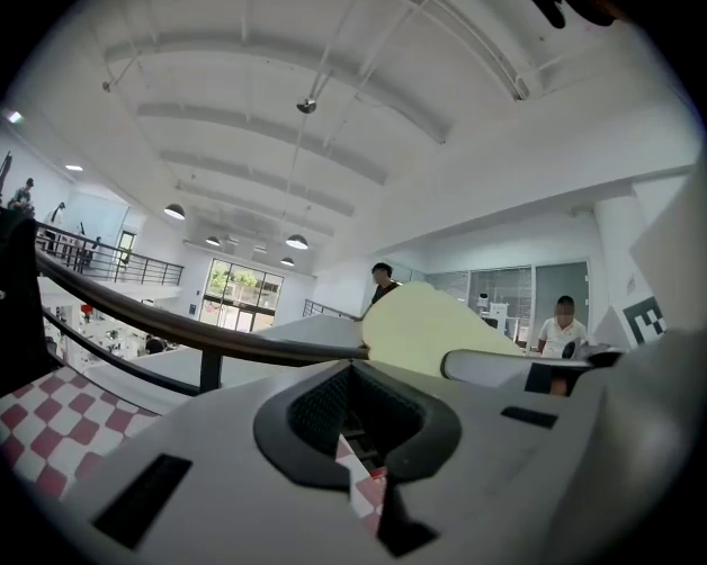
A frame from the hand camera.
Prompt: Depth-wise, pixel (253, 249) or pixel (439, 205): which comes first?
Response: Pixel (439, 205).

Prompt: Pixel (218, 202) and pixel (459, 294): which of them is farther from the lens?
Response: Pixel (218, 202).

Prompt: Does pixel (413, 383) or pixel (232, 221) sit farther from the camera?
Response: Pixel (232, 221).

